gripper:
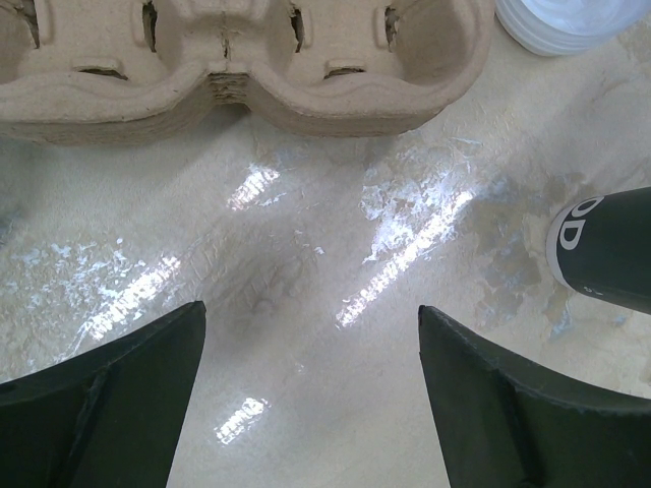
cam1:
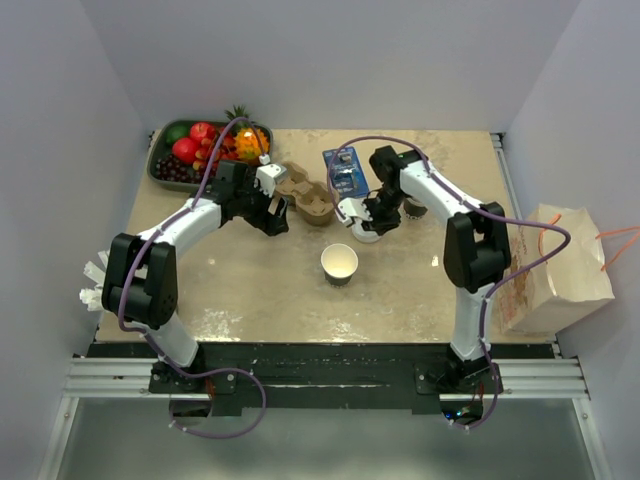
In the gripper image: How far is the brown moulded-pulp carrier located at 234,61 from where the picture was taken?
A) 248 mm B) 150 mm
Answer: B
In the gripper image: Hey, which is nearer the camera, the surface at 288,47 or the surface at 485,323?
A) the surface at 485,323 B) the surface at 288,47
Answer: B
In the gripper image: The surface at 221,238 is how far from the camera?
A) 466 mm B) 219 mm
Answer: B
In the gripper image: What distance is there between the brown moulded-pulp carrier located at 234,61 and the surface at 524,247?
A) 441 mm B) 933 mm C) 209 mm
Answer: C
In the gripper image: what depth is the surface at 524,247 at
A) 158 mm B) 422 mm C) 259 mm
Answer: C
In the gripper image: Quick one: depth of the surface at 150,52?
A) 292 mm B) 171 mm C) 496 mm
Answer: B
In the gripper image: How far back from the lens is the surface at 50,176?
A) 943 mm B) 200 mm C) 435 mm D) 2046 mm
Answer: B
